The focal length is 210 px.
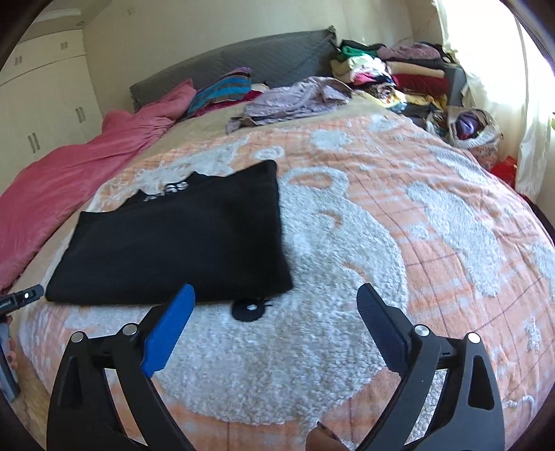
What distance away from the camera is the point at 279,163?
37.2 centimetres

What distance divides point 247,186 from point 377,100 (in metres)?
1.41

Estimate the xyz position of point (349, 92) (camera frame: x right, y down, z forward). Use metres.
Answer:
(0.277, -0.513, 0.655)

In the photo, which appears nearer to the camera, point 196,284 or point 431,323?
point 431,323

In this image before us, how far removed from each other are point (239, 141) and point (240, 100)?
1.19 metres

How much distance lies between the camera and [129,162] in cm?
84.7

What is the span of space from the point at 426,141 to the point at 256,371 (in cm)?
50.0

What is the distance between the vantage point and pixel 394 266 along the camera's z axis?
15.4cm

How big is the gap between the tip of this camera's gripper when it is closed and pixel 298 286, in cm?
4.0

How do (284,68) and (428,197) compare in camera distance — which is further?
(284,68)

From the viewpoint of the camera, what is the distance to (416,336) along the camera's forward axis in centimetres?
6.0

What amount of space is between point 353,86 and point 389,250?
1.60 metres

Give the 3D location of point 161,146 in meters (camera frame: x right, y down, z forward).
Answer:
(-0.543, -0.384, 0.855)

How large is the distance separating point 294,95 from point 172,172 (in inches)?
21.18

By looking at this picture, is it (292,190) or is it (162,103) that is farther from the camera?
(162,103)

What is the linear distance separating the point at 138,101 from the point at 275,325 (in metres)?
2.56

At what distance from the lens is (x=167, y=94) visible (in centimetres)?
154.7

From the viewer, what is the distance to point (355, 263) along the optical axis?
16.6cm

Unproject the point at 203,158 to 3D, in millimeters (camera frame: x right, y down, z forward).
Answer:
(-178, -170, 483)

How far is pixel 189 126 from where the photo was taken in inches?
43.54

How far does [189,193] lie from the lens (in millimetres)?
319

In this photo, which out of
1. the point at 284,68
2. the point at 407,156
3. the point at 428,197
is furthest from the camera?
the point at 284,68

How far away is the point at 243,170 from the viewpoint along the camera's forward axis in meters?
0.31

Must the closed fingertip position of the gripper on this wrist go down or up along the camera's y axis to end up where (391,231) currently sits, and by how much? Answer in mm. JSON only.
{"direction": "up", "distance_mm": 33}

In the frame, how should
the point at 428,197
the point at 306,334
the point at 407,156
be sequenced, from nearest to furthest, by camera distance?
the point at 306,334 < the point at 428,197 < the point at 407,156

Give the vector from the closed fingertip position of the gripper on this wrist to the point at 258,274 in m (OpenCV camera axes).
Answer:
(-0.015, 0.003, 0.043)

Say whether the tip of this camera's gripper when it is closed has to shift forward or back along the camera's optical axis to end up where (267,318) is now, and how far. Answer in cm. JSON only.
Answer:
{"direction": "forward", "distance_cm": 2.0}
